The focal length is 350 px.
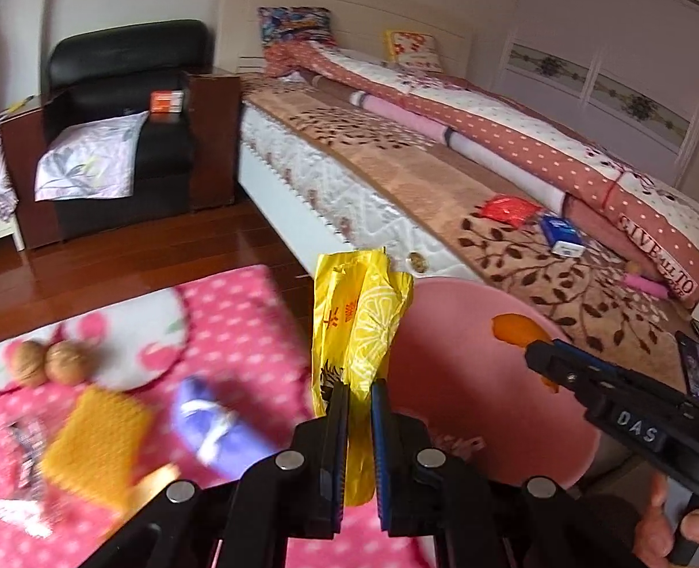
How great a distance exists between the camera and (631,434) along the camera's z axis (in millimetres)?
102

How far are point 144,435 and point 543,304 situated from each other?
0.456m

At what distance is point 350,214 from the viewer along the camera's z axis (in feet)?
2.480

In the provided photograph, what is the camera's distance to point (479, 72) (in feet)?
7.723

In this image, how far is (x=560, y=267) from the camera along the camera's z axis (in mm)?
450

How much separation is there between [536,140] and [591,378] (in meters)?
0.597

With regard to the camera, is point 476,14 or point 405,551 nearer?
point 405,551

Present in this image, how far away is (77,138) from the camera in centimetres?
90.9

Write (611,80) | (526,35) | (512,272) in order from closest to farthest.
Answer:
(512,272), (611,80), (526,35)

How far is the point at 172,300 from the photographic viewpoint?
281 millimetres

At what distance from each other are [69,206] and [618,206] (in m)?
1.540

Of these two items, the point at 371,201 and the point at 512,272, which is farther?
the point at 371,201

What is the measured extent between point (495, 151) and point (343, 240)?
0.393 meters

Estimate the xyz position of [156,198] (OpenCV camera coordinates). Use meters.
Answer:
(-0.719, -0.326, 1.155)

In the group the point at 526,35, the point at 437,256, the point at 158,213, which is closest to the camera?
the point at 437,256

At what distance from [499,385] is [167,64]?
1.756 metres

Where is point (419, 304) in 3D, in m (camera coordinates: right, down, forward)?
(0.067, 0.020, 0.335)

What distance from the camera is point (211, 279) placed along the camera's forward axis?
307mm

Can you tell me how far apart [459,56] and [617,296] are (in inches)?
96.26

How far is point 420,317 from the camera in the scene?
1.132ft

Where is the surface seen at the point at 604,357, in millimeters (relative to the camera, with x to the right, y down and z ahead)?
(313, 86, 347)

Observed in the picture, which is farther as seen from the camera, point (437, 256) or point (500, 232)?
point (437, 256)

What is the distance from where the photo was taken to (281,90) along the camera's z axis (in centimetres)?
114.5
